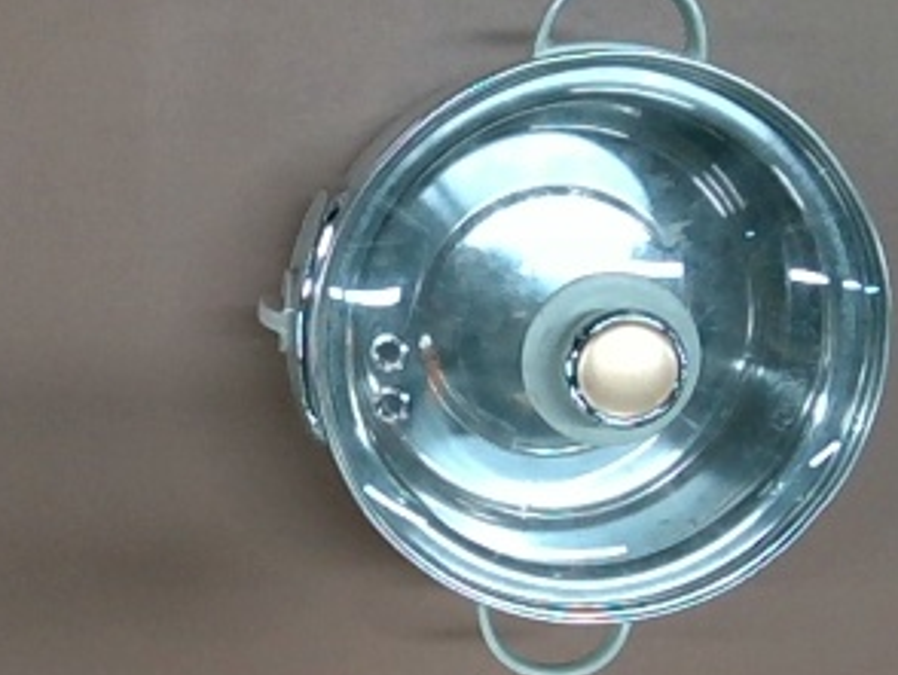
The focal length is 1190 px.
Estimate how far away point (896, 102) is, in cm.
59.6
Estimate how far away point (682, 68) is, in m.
0.479
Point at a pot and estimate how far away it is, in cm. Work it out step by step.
Location: (578, 322)
Opposite edges: (370, 520), (824, 144)
Apparent size = √((824 − 370)² + (520 − 144)²) = 589 px
Actual size ≈ 24.4 cm
Depth = focal length × actual size ÷ apparent size = 1190 × 24.4 ÷ 589 = 49.3 cm
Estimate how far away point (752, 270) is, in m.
0.557
